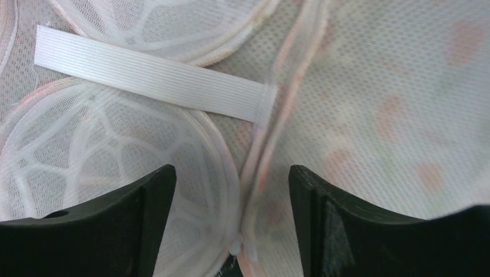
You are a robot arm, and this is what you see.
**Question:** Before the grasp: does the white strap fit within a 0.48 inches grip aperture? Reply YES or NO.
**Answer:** NO

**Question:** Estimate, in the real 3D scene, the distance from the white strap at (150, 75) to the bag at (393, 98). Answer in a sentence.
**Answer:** It comes to 5.8 inches.

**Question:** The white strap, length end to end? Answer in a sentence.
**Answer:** My estimate is 5.7 inches.

